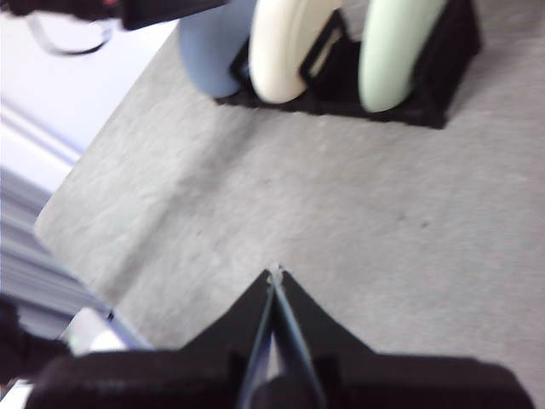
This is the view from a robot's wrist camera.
how far left-right is the rack seen at 341,95 relative to the hand
A rough figure will do.
right 8 centimetres
For alignment with the rack seen at 341,95, how much vertical motion in the tool frame does the gripper need? A rough figure will do.
up 2 centimetres
How far is the rack seen at 341,95 in front of your fingers, counting only the direction they point? A rough figure will do.
40 centimetres
